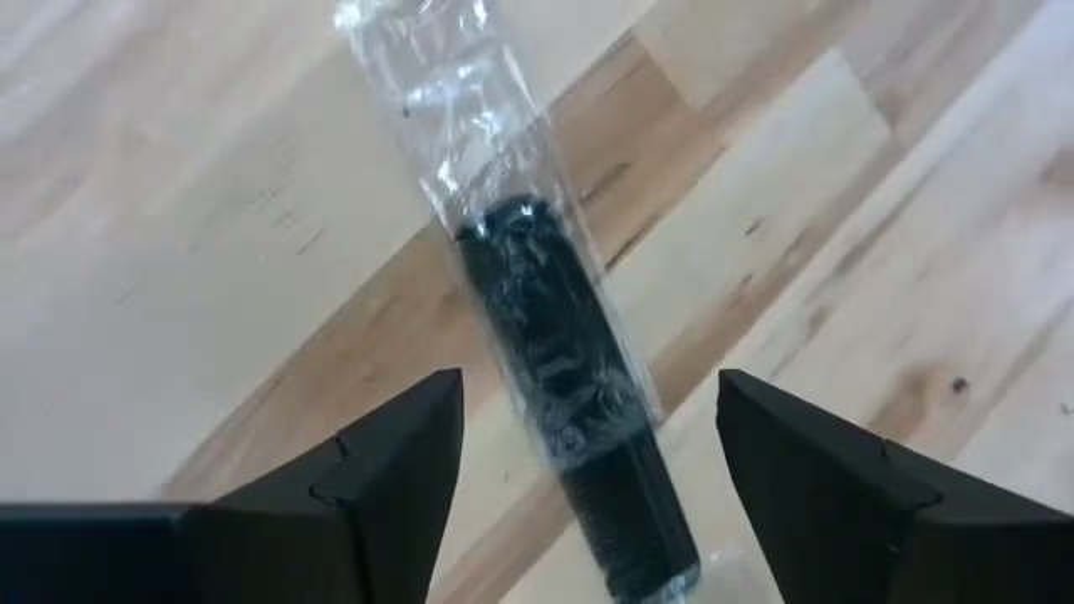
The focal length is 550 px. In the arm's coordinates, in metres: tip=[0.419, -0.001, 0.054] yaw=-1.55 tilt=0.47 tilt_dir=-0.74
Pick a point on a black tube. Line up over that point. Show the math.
Black tube: at (583, 393)
Where the gripper would land: (532, 377)
Gap right in the image ≈ 0.015 m
Gap up in the image ≈ -0.005 m
Image right, in the arm's axes = (cos(yaw), sin(yaw)) = (cos(-1.55), sin(-1.55)) = (0.021, -1.000)
Image up, in the arm's axes = (-sin(yaw), cos(yaw)) = (1.000, 0.021)
Move = gap right × image right + gap up × image up = 0.015 × (0.021, -1.000) + (-0.005) × (1.000, 0.021) = (-0.005, -0.015) m
New position = tip + move = (0.419, -0.001) + (-0.005, -0.015) = (0.414, -0.016) m
Length of the move = √((-0.005)² + (-0.015)²) = 0.016 m
Lined up before moving (within 0.02 m)? 0.016 < 0.02, so yes
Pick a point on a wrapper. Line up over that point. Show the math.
Wrapper: at (433, 56)
Where the gripper would land: (532, 377)
Gap right in the image ≈ -0.026 m
Gap up in the image ≈ 0.080 m
Image right, in the arm's axes = (cos(yaw), sin(yaw)) = (cos(-1.55), sin(-1.55)) = (0.021, -1.000)
Image up, in the arm's axes = (-sin(yaw), cos(yaw)) = (1.000, 0.021)
Move = gap right × image right + gap up × image up = -0.026 × (0.021, -1.000) + 0.080 × (1.000, 0.021) = (0.079, 0.028) m
New position = tip + move = (0.419, -0.001) + (0.079, 0.028) = (0.498, 0.027) m
Length of the move = √(0.079² + 0.028²) = 0.084 m
Lined up before moving (within 0.02 m)? 0.084 ≥ 0.02, so no
